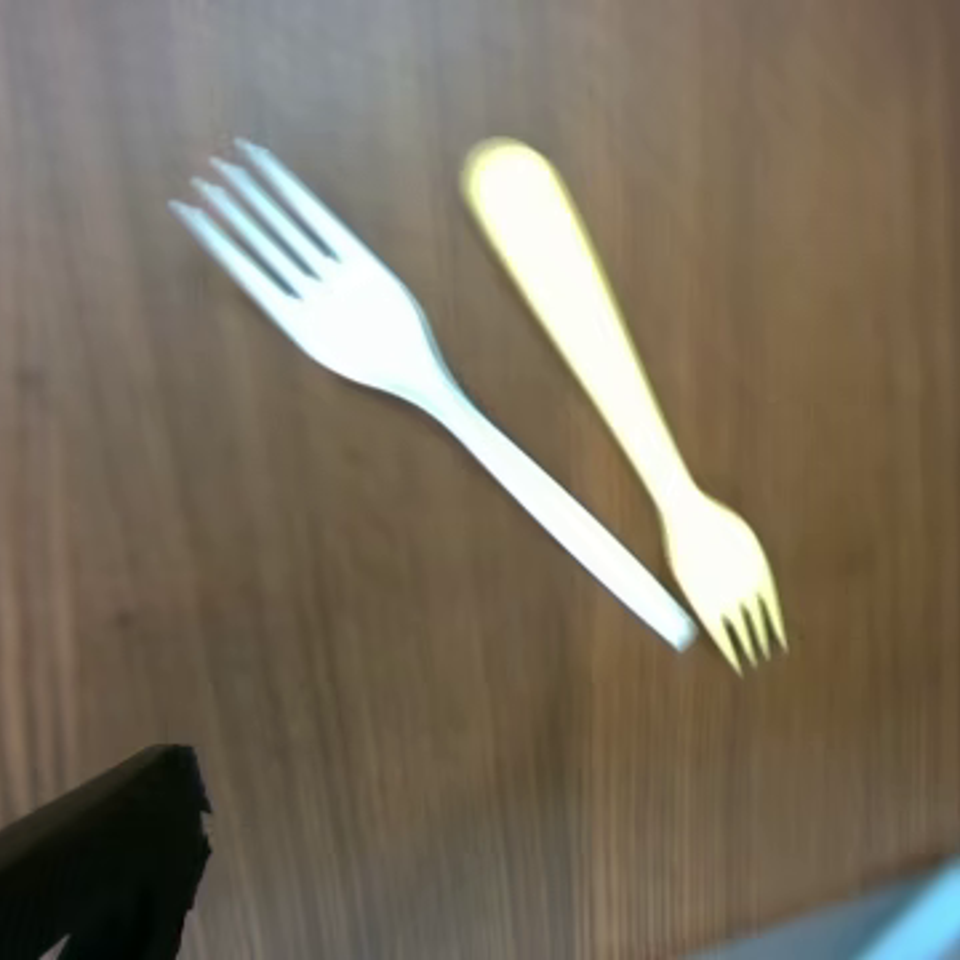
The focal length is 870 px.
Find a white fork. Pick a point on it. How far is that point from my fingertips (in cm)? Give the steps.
Where the fingertips would meet: pixel (584, 789), depth ~ 9.5 cm
White fork: pixel (334, 297), depth ~ 20.7 cm
Ahead = object depth - fingertip depth = 20.7 - 9.5 = 11.2 cm
Right of the fingertips ~ -6.1 cm
Down from the fingertips ~ -7.8 cm
Distance = sqrt(ahead**2 + right**2 + down**2) = sqrt(11.2**2 + (-6.1)**2 + (-7.8)**2) = 14.9 cm
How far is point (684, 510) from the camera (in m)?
0.247
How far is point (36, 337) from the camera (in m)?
0.189
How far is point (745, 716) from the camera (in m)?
0.268
